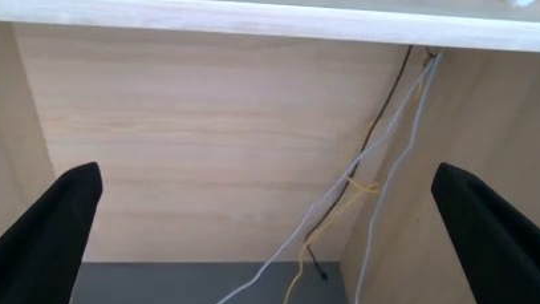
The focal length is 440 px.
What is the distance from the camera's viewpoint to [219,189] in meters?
1.063

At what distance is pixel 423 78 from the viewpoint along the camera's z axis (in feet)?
2.867

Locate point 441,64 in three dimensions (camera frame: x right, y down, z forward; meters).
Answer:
(0.305, -0.154, 0.847)

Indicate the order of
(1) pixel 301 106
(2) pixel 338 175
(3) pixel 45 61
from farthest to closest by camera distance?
(2) pixel 338 175 > (1) pixel 301 106 > (3) pixel 45 61

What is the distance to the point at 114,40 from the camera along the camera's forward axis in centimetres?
79.8

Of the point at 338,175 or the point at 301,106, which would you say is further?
the point at 338,175

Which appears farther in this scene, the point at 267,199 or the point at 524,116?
the point at 267,199

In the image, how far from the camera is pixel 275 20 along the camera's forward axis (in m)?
0.227

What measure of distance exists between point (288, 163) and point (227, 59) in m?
0.299

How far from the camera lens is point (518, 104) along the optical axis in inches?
26.40

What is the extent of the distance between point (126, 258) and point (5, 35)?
0.676 metres

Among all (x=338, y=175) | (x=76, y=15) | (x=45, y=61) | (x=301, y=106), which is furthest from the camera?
(x=338, y=175)

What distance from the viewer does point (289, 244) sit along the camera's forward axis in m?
1.229

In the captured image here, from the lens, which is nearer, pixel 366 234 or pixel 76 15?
pixel 76 15

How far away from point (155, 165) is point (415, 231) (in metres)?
0.566

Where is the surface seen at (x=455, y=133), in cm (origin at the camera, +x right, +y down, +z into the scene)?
(31.7, -2.9, 80.1)

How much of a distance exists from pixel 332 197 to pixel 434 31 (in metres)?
0.896

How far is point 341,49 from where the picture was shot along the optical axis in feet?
2.847

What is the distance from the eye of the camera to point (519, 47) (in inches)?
10.07

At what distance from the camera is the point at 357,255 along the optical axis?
46.41 inches

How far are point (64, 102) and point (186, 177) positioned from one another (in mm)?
307

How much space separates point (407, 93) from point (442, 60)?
0.299ft

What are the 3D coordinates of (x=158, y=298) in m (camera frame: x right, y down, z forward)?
(-0.296, 0.390, 1.153)
